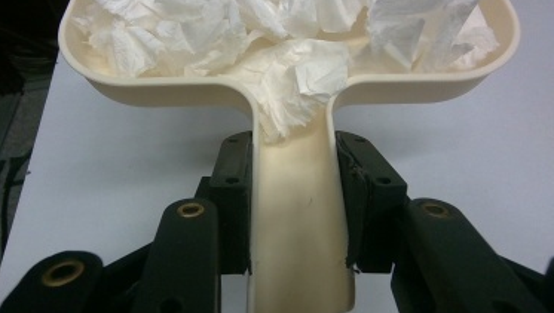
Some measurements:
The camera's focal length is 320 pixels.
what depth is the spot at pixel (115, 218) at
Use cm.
18.6 centimeters
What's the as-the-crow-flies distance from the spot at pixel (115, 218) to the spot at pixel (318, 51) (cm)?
14.9 centimeters
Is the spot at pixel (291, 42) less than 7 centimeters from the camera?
no
